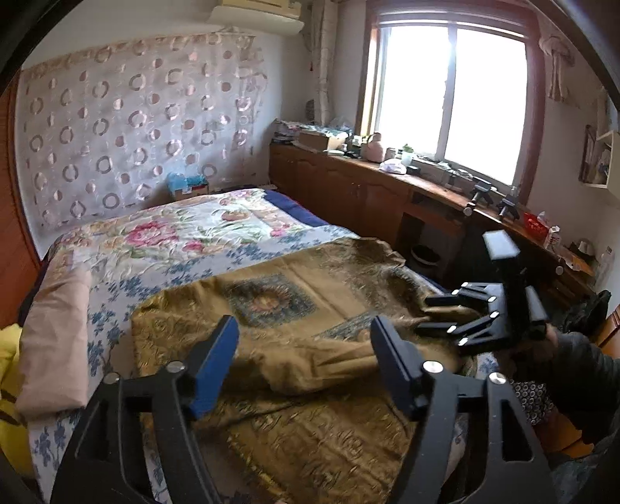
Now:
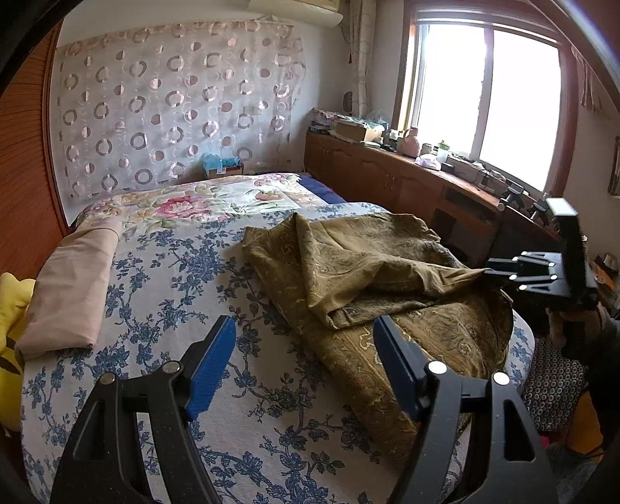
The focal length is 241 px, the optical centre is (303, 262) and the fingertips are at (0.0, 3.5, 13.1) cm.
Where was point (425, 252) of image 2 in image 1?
[389, 279]
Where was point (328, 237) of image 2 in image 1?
[290, 273]
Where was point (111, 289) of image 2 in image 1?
[91, 346]
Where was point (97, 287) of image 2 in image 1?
[78, 348]
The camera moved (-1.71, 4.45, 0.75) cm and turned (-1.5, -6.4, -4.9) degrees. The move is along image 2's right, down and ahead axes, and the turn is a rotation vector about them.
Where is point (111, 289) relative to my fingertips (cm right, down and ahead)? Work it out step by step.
Match in image 1: (91, 346)
Lens distortion: too large to triangulate
Depth ≈ 22.1 cm
Right of the camera ≈ -23.3 cm
Down from the camera ≈ 3.2 cm
Offset = (right, down, depth) − fingertips = (-23.3, 3.2, 22.1) − (0.0, 3.5, 13.1) = (-23.3, -0.3, 9.0) cm
Between the fingers? no
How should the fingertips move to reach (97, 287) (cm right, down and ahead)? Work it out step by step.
Match in image 1: (78, 348)
Lens distortion: too large to triangulate
Depth ≈ 19.5 cm
Right of the camera ≈ -23.2 cm
Down from the camera ≈ 2.8 cm
Offset = (right, down, depth) − fingertips = (-23.2, 2.8, 19.5) − (0.0, 3.5, 13.1) = (-23.2, -0.7, 6.4) cm
Between the fingers? no
